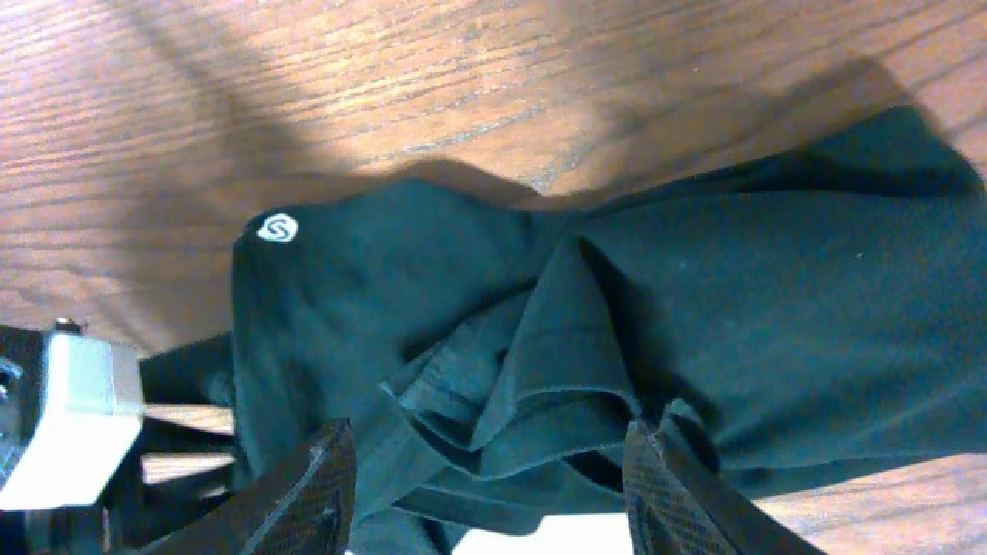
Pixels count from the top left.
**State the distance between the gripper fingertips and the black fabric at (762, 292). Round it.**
17 centimeters

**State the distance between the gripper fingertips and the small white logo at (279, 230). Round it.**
22 centimeters

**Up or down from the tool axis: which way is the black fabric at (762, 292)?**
down

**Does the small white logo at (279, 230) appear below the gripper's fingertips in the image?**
no

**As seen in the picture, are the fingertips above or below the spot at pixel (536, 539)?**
above

